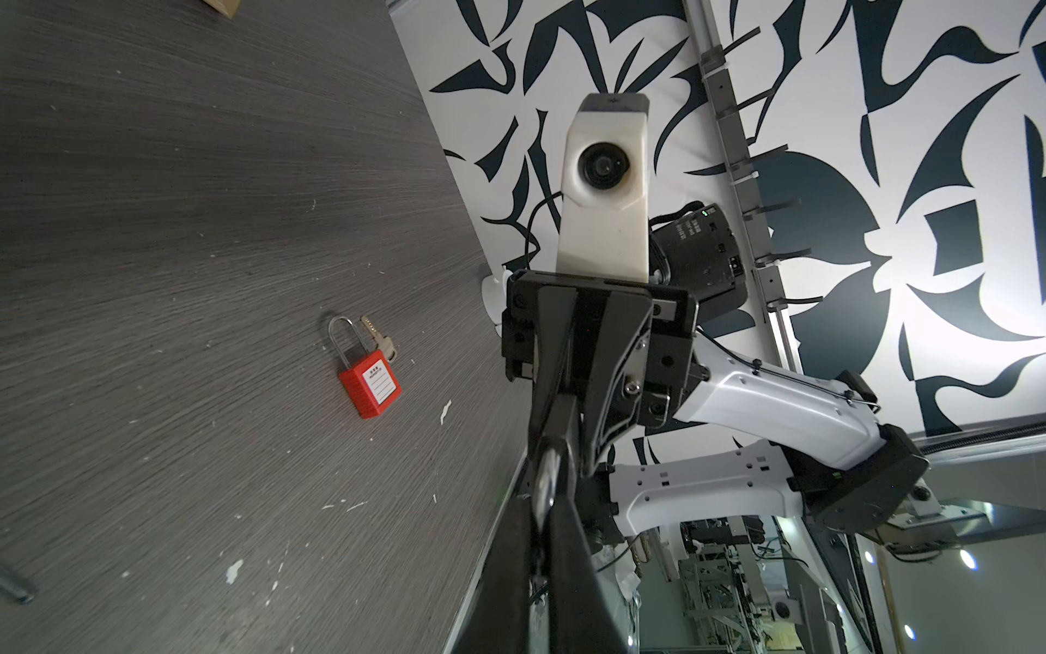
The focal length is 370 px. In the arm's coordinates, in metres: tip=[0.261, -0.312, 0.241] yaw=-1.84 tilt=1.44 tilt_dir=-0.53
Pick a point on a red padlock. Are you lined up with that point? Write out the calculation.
Red padlock: at (368, 380)
Going straight down, the gripper lands at: (79, 620)
Offset right in the image ~ 0.076 m
Offset up in the image ~ 0.164 m
Image right, in the arm's axes = (cos(yaw), sin(yaw)) = (cos(-1.84), sin(-1.84)) = (-0.266, -0.964)
Image up, in the arm's axes = (-sin(yaw), cos(yaw)) = (0.964, -0.266)
Move = offset right * image right + offset up * image up = 0.076 * (-0.266, -0.964) + 0.164 * (0.964, -0.266) = (0.138, -0.117) m
New position = tip + move = (0.261, -0.312) + (0.138, -0.117) = (0.399, -0.429) m
Distance to move = sqrt(0.138**2 + (-0.117)**2) = 0.181 m
Lined up (within 0.02 m)? 0.181 >= 0.02, so no
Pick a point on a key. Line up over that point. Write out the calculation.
Key: at (383, 339)
Going straight down, the gripper lands at: (79, 620)
Offset right in the image ~ 0.087 m
Offset up in the image ~ 0.226 m
Image right, in the arm's axes = (cos(yaw), sin(yaw)) = (cos(-1.84), sin(-1.84)) = (-0.266, -0.964)
Image up, in the arm's axes = (-sin(yaw), cos(yaw)) = (0.964, -0.266)
Move = offset right * image right + offset up * image up = 0.087 * (-0.266, -0.964) + 0.226 * (0.964, -0.266) = (0.195, -0.144) m
New position = tip + move = (0.261, -0.312) + (0.195, -0.144) = (0.456, -0.456) m
Distance to move = sqrt(0.195**2 + (-0.144)**2) = 0.242 m
Lined up before the move (within 0.02 m)? 0.242 >= 0.02, so no
